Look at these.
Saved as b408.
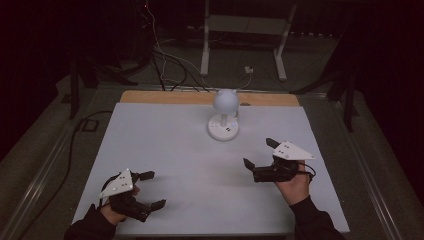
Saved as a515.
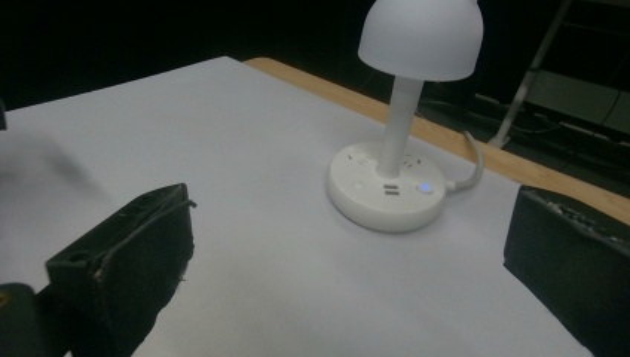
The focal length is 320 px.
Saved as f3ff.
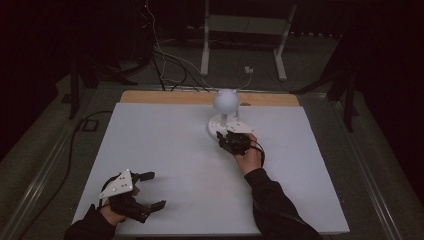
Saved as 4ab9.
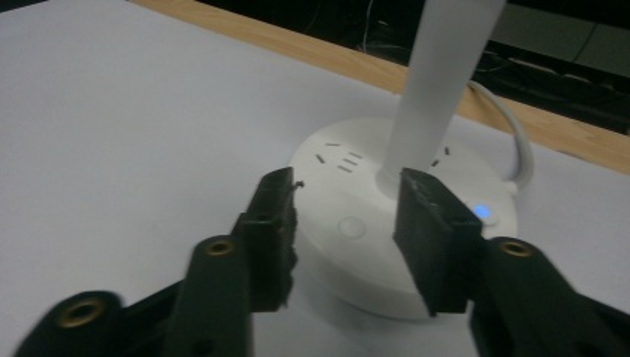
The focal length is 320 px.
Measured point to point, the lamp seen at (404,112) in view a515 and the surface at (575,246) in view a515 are 217 mm apart.
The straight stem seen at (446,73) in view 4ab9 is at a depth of 110 mm.
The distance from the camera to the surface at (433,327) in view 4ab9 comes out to 143 mm.
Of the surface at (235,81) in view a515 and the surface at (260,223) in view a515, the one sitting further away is the surface at (235,81) in view a515.
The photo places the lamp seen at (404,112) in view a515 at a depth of 272 mm.
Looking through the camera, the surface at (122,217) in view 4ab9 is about 172 mm away.
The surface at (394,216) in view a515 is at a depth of 283 mm.
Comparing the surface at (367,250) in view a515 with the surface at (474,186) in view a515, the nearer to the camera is the surface at (367,250) in view a515.
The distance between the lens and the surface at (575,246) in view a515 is 68 mm.
